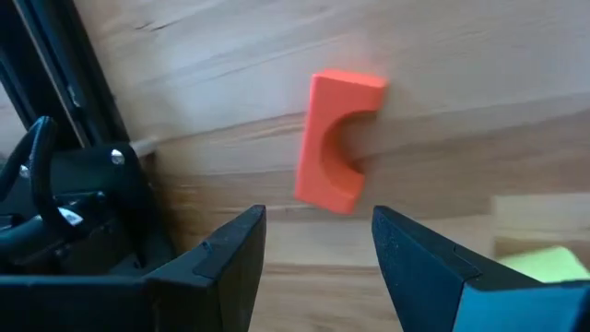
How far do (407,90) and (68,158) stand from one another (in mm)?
214

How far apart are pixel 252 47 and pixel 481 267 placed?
144 mm

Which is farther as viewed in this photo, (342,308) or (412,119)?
(342,308)

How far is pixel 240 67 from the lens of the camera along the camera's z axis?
166 millimetres

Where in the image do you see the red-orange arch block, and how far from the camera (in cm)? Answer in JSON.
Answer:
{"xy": [334, 139], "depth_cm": 15.4}

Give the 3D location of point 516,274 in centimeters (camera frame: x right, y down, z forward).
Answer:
(4.6, 2.2, 6.2)

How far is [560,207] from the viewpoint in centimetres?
13.6

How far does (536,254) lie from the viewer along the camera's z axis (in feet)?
0.480

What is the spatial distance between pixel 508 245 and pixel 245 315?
141 mm

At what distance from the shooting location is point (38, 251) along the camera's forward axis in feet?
0.539

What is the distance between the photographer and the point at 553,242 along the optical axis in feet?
0.468

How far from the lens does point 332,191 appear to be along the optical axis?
147 millimetres

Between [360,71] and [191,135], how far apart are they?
0.381 feet

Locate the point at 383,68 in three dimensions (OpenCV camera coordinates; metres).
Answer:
(0.041, -0.047, 0.140)

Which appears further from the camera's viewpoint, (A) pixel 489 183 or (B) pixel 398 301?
(A) pixel 489 183

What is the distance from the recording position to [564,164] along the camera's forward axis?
0.129 m

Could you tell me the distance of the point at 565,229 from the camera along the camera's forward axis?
0.454 feet

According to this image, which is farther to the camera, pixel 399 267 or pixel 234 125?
pixel 234 125
